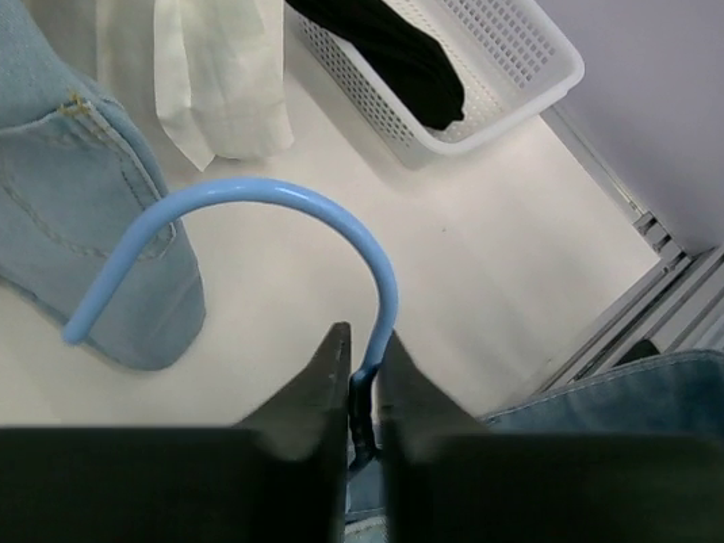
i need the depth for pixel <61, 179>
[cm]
26.4 cm or so.
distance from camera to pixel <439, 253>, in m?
Somewhere near 0.592 m.
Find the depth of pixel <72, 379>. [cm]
Estimated at 45.5 cm.
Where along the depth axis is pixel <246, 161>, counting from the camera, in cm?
57.1 cm or so.
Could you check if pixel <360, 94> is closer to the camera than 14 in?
no
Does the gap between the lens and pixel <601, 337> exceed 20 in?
yes
